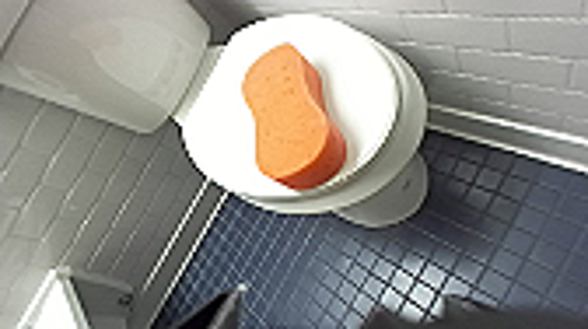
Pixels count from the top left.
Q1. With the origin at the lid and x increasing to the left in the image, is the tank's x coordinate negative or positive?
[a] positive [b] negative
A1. [a] positive

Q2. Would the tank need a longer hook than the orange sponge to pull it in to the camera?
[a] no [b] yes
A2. [b] yes

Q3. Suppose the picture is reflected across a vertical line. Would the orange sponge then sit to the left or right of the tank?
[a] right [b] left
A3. [b] left

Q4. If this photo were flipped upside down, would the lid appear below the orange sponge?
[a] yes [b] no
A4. [a] yes

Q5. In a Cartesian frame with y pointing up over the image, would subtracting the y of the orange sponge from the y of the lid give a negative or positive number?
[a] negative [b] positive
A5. [b] positive

